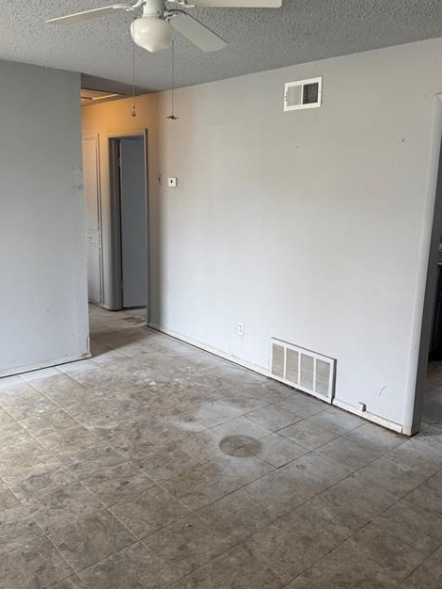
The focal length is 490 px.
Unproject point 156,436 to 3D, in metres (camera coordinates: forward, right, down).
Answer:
(3.16, -0.41, 0.90)

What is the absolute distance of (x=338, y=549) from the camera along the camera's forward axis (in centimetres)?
221

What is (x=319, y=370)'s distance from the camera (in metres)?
3.68

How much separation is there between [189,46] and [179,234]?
6.81ft

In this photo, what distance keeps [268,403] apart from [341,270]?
1.11 m

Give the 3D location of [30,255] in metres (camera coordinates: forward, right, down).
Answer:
(4.04, -1.55, -0.32)

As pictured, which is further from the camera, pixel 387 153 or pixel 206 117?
pixel 206 117

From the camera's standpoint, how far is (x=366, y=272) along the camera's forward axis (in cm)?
330

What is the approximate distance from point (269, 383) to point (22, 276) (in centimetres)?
218

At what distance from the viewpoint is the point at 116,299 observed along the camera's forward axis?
6.10 meters

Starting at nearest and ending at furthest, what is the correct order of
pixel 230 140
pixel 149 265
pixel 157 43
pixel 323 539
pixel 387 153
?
pixel 157 43, pixel 323 539, pixel 387 153, pixel 230 140, pixel 149 265

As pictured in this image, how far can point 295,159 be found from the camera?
366 centimetres

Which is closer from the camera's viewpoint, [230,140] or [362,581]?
[362,581]

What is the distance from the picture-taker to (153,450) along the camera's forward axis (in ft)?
9.84

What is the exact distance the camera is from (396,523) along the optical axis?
93.9 inches

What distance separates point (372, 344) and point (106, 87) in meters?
3.44

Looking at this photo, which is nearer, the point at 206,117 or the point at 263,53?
the point at 263,53

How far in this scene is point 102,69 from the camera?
3.81 metres

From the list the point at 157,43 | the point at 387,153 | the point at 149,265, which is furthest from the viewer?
the point at 149,265

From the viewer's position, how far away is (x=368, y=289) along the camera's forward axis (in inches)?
130

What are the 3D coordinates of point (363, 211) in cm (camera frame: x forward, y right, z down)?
(326, 95, -55)

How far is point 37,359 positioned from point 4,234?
42.7 inches

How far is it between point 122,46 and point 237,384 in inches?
101
